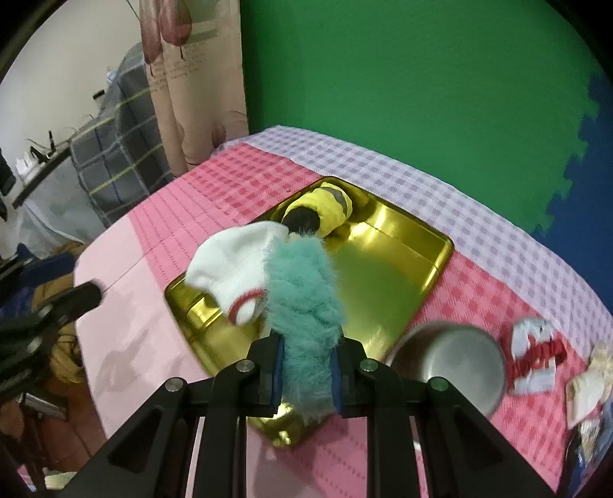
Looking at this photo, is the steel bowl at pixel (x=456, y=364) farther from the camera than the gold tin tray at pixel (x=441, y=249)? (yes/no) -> No
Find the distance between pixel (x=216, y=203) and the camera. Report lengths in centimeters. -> Maybe 34.4 centimeters.
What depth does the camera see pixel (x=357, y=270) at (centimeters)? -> Close to 25.3 centimeters.
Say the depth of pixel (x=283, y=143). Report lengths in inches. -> About 18.1 inches from the camera.
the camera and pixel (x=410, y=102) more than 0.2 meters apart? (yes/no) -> Yes
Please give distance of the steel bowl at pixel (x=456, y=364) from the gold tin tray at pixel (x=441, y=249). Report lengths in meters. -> It comes to 0.123 meters.
